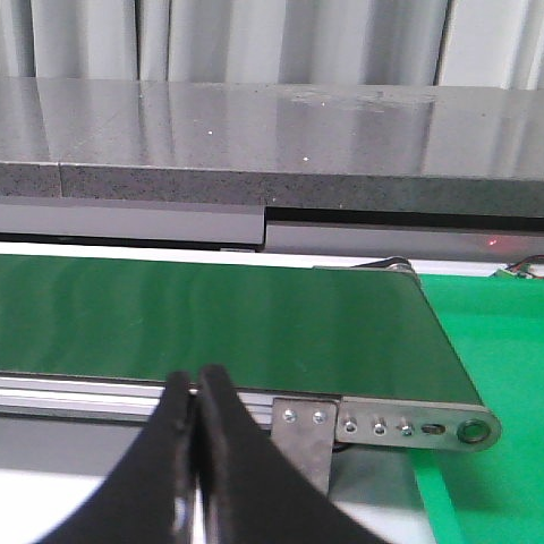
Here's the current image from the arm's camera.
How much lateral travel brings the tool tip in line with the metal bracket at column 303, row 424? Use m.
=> 0.057 right
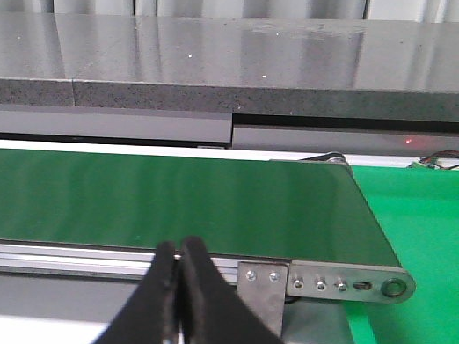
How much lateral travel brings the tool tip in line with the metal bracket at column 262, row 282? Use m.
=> 0.057 right
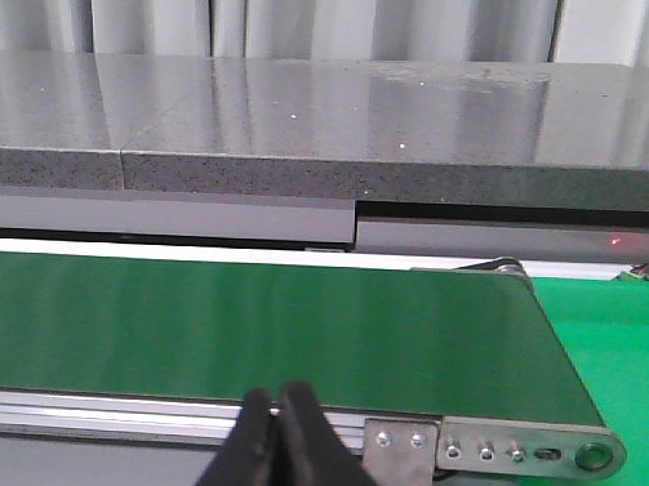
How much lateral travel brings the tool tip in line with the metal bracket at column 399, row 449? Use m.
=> 0.057 right
